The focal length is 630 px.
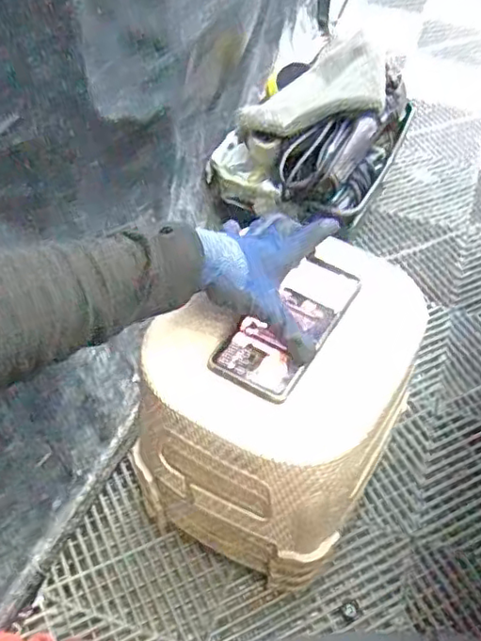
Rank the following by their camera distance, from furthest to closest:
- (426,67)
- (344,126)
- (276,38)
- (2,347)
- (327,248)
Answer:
(426,67) → (276,38) → (344,126) → (327,248) → (2,347)

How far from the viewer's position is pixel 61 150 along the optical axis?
581 mm

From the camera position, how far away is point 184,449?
578 mm

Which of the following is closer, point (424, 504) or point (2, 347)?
point (2, 347)

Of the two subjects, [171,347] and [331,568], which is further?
[331,568]

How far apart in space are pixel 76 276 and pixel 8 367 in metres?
0.07

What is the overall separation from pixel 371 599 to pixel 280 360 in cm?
33.8

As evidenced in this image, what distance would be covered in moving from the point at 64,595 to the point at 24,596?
0.05m

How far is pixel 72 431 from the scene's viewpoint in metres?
0.71

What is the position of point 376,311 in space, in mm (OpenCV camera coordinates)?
(130, -8, 597)

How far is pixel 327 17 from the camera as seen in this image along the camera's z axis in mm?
1431

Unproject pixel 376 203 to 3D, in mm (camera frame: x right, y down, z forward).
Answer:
(238, -201, 1103)

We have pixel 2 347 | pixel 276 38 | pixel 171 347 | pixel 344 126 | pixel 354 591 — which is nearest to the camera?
pixel 2 347

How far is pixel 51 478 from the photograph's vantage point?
690 millimetres

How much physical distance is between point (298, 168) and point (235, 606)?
0.57m

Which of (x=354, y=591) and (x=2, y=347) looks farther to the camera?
(x=354, y=591)

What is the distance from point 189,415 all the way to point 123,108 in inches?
11.99

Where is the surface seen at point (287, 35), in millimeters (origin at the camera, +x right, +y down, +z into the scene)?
(95, -563, 1295)

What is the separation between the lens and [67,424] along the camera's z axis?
697 millimetres

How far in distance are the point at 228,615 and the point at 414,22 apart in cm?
137.5

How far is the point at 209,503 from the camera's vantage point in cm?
61.9

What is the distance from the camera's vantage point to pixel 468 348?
0.93m

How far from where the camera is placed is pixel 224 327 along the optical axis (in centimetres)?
59.0
